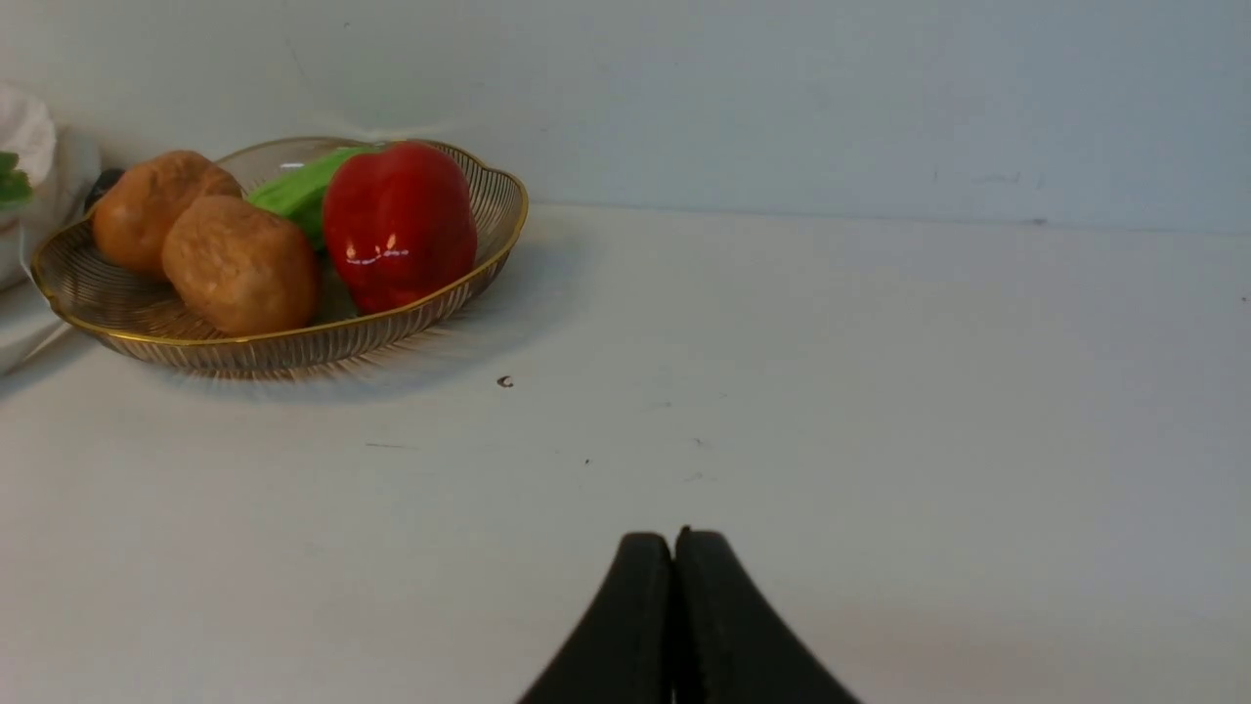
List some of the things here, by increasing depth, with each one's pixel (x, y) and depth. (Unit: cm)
1. brown potato: [246, 269]; 40.1 cm
2. red bell pepper: [399, 225]; 42.2 cm
3. green vegetable: [16, 190]; 43.6 cm
4. brown potato: [131, 223]; 44.5 cm
5. gold wire basket: [132, 316]; 44.6 cm
6. green vegetable: [296, 196]; 48.2 cm

